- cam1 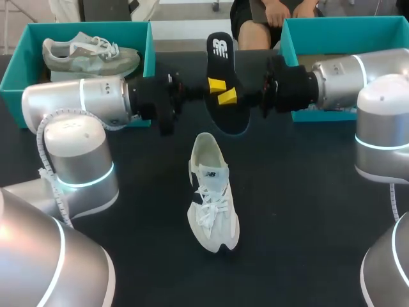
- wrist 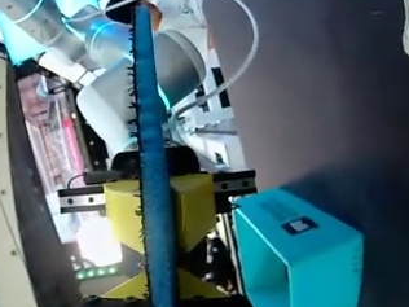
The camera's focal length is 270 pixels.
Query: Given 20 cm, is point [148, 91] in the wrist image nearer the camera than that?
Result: yes
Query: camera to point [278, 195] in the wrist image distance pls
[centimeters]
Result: about 64.4 cm
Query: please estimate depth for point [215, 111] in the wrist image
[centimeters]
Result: about 222.9 cm
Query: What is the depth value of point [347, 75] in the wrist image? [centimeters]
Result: about 33.7 cm
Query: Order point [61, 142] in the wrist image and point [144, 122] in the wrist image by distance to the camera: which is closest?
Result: point [144, 122] in the wrist image
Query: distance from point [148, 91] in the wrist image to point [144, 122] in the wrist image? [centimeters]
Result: about 1.1 cm
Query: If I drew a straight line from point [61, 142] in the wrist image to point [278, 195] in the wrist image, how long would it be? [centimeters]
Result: about 640.5 cm
